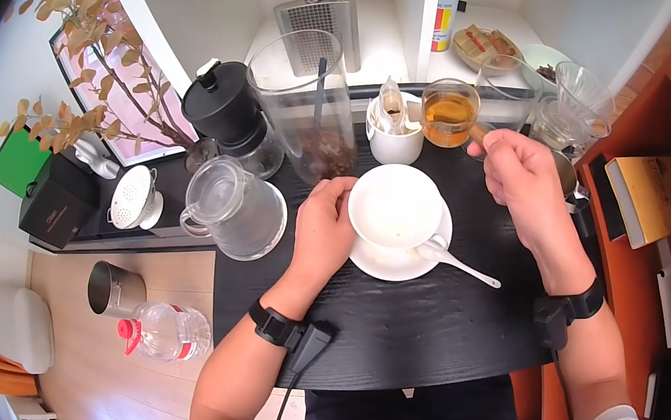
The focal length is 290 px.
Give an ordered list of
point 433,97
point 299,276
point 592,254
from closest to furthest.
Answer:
point 433,97 → point 299,276 → point 592,254

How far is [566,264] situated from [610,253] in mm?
347

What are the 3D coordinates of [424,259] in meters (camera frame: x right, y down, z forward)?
(0.111, 0.062, 0.347)

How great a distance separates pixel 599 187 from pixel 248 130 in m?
0.652

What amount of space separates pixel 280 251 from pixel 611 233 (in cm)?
61.4

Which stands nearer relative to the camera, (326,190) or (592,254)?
(326,190)

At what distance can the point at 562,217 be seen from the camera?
19.8cm

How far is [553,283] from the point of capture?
22.2 centimetres

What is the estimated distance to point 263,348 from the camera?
292mm

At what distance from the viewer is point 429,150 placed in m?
0.419

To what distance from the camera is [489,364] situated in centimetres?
29.1

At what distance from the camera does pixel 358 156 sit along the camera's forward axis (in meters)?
0.433

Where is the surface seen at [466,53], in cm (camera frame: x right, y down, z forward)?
(20.8, -27.1, 40.2)

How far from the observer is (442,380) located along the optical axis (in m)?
0.294

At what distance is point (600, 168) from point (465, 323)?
44.5 cm

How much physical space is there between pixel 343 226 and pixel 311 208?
44mm

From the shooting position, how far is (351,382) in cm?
31.5

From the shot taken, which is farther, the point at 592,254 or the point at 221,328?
the point at 592,254

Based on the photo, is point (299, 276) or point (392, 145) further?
point (392, 145)

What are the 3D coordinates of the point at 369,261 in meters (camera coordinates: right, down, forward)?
(0.043, 0.066, 0.362)

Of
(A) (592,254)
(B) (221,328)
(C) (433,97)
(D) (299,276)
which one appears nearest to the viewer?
(C) (433,97)

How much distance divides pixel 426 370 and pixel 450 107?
325mm

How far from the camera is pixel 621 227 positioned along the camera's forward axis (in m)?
0.343
